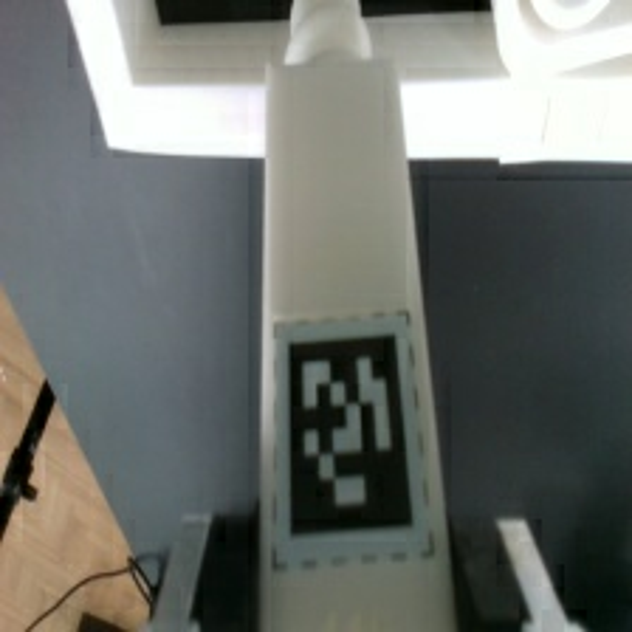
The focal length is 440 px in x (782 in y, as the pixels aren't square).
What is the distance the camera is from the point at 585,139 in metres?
0.17

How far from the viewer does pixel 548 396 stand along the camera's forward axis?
283 mm

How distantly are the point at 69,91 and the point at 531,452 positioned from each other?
12.26 inches

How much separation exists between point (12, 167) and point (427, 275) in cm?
24.7

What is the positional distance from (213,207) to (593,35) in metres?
0.19

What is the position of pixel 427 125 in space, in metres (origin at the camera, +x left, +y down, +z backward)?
(-0.043, -0.042, -0.179)

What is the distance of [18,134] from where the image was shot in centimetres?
25.3

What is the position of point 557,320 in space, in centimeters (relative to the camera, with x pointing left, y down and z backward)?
(-13.5, 0.3, -25.5)

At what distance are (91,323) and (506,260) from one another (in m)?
0.28

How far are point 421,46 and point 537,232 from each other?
0.314ft

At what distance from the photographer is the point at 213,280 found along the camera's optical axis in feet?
0.93

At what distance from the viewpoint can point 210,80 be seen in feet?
0.61

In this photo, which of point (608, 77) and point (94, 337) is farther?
point (94, 337)

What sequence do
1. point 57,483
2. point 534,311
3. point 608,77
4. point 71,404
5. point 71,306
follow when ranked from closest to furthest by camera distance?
point 608,77 → point 534,311 → point 71,306 → point 71,404 → point 57,483

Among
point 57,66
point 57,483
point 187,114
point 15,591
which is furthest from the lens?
point 15,591

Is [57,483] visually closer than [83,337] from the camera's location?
No

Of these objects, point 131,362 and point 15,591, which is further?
point 15,591

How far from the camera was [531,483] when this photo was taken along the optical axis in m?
0.32

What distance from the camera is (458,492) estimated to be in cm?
34.0

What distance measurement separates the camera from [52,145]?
9.98 inches

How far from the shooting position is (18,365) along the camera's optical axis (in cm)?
136.5

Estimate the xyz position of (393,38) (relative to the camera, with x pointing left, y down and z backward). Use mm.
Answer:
(-30, -64, -186)

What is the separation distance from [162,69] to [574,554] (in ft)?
1.16
